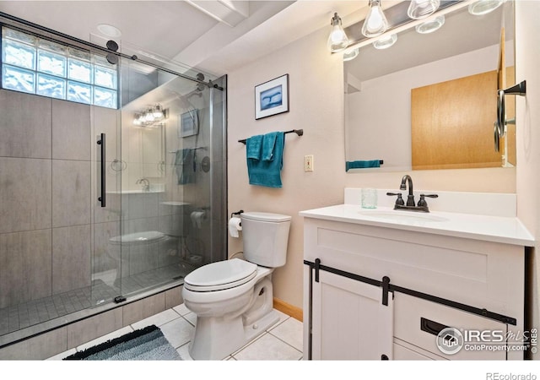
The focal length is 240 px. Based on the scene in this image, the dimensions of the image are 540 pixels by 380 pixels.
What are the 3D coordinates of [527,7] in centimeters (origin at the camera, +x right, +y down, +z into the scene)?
(84, -59, 76)

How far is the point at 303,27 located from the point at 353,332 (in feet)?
5.84

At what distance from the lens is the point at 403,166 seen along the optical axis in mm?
1319

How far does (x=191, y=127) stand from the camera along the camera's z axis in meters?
2.17

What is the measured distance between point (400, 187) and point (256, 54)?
1.49m

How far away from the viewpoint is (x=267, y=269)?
1.64 metres

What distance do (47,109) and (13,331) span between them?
5.18 ft

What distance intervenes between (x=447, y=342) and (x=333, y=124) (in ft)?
3.98

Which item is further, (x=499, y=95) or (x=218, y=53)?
(x=218, y=53)

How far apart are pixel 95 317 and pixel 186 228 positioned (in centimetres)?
90

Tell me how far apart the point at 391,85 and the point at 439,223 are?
0.89 meters

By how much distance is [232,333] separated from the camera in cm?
140

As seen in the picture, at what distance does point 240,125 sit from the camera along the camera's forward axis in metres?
2.12

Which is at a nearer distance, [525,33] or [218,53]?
[525,33]

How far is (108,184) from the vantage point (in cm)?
177

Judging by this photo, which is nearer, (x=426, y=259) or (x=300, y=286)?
(x=426, y=259)

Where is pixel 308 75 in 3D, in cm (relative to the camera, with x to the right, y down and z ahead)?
(27, -80, 165)

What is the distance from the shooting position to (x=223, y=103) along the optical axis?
2.27 meters

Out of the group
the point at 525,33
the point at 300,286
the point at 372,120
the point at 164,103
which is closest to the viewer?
the point at 525,33

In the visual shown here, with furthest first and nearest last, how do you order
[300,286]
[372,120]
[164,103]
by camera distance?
[164,103], [300,286], [372,120]

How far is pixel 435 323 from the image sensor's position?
79 cm

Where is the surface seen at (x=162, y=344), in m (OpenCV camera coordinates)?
(-0.66, 0.95, 1.44)

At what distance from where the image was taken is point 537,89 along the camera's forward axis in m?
0.64
